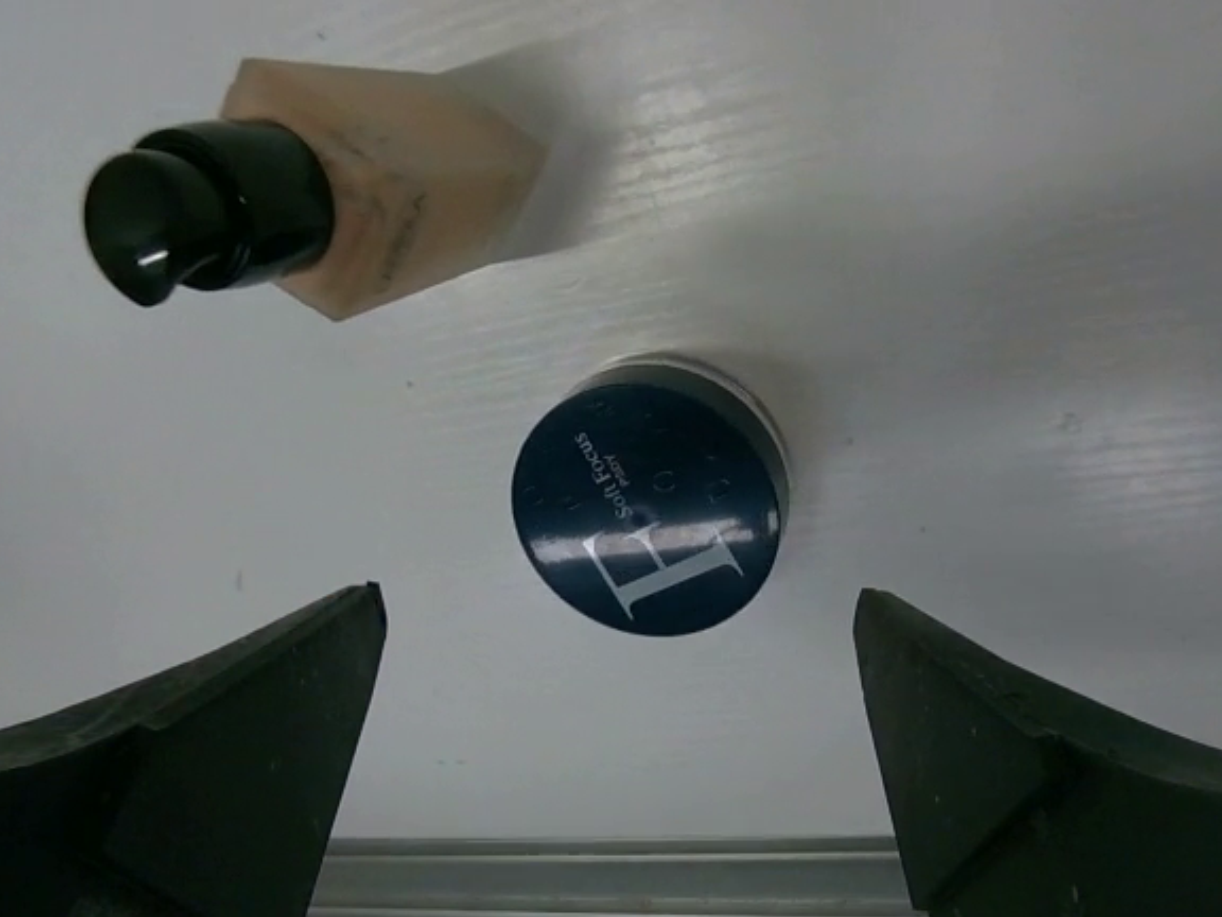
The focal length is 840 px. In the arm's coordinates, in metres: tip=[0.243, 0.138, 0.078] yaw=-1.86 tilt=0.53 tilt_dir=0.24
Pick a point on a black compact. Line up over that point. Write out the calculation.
Black compact: pixel (650, 493)
Where the gripper would land: (675, 515)
Error right in the image ~ -0.006 m
Error up in the image ~ 0.005 m
Image right, in the arm's axes = (cos(yaw), sin(yaw)) = (cos(-1.86), sin(-1.86)) = (-0.285, -0.958)
Image up, in the arm's axes = (-sin(yaw), cos(yaw)) = (0.958, -0.285)
Move = error right * image right + error up * image up = -0.006 * (-0.285, -0.958) + 0.005 * (0.958, -0.285) = (0.006, 0.004) m
New position = tip + move = (0.243, 0.138) + (0.006, 0.004) = (0.249, 0.142) m
Distance to move = sqrt(0.006**2 + 0.004**2) = 0.007 m
Already lined up (within 0.02 m)? 0.007 < 0.02, so yes
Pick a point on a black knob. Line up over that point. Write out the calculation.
Black knob: pixel (219, 202)
Where the gripper would land: (675, 515)
Error right in the image ~ -0.048 m
Error up in the image ~ 0.070 m
Image right, in the arm's axes = (cos(yaw), sin(yaw)) = (cos(-1.86), sin(-1.86)) = (-0.285, -0.958)
Image up, in the arm's axes = (-sin(yaw), cos(yaw)) = (0.958, -0.285)
Move = error right * image right + error up * image up = -0.048 * (-0.285, -0.958) + 0.070 * (0.958, -0.285) = (0.081, 0.026) m
New position = tip + move = (0.243, 0.138) + (0.081, 0.026) = (0.324, 0.164) m
Distance to move = sqrt(0.081**2 + 0.026**2) = 0.085 m
Already lined up (within 0.02 m)? 0.085 >= 0.02, so no
